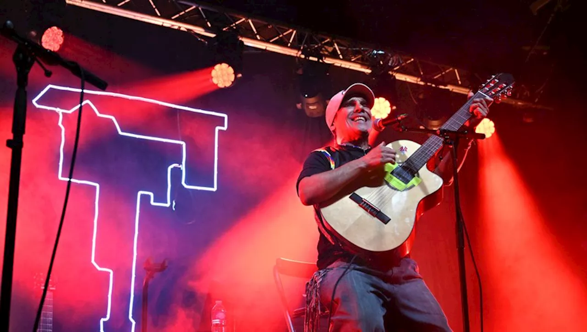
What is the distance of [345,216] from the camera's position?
11.1 ft

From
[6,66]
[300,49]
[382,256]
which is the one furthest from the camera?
[300,49]

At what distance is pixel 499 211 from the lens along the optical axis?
307 inches

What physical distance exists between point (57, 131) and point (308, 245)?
126 inches

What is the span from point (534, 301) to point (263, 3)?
5384 millimetres

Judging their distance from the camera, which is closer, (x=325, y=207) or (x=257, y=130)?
(x=325, y=207)

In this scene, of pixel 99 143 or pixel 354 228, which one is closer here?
pixel 354 228

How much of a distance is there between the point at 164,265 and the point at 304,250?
2.04 m

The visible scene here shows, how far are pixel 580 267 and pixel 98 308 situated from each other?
6.34m

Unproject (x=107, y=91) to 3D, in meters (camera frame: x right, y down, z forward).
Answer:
(-2.09, -0.84, 5.96)

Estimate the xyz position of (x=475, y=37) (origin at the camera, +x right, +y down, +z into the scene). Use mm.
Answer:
(2502, -1767, 7320)

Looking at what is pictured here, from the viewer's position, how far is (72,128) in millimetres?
5641

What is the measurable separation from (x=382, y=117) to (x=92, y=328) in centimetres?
425

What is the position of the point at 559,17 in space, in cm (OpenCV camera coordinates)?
(344, -192, 688)

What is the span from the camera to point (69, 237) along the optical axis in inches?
211

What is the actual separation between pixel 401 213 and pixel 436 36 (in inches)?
178

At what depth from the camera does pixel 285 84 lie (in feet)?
22.9

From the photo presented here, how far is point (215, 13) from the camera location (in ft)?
20.7

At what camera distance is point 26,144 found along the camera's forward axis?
213 inches

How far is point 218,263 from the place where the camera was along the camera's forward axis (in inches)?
237

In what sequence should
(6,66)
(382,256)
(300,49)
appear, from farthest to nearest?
(300,49) → (6,66) → (382,256)

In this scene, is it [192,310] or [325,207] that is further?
[192,310]

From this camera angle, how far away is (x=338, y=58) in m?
7.00
